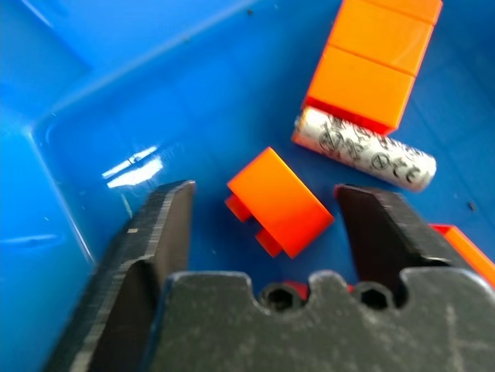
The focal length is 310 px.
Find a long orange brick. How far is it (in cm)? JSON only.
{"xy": [371, 67], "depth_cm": 10.0}
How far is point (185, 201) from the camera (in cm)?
9.7
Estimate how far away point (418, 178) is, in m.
0.099
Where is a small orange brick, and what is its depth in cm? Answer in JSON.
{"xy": [278, 202], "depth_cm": 9.7}
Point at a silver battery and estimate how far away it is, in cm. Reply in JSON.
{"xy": [368, 152], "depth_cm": 10.0}
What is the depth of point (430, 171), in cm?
9.8
